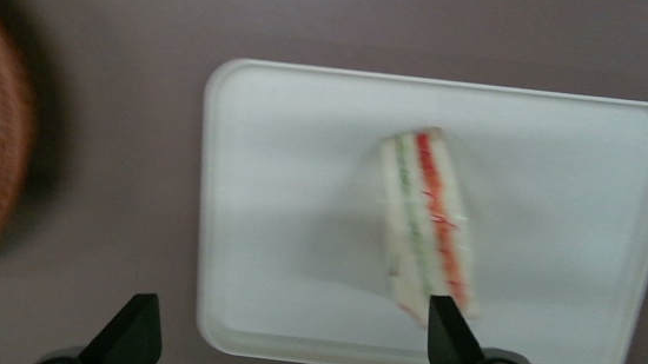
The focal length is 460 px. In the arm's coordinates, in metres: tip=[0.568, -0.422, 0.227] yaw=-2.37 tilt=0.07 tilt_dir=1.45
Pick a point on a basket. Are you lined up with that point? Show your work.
Basket: at (7, 118)
Spot straight below the gripper: (329, 162)
Error right in the picture ≈ -0.224 m
Error up in the picture ≈ 0.046 m
Picture right, in the arm's axes = (cos(yaw), sin(yaw)) = (cos(-2.37), sin(-2.37)) = (-0.717, -0.697)
Picture up, in the arm's axes = (-sin(yaw), cos(yaw)) = (0.697, -0.717)
Move = error right × picture right + error up × picture up = -0.224 × (-0.717, -0.697) + 0.046 × (0.697, -0.717) = (0.193, 0.123) m
New position = tip + move = (0.568, -0.422) + (0.193, 0.123) = (0.761, -0.299) m
Distance to move = √(0.193² + 0.123²) = 0.229 m
Lined up (within 0.02 m)? 0.229 ≥ 0.02, so no
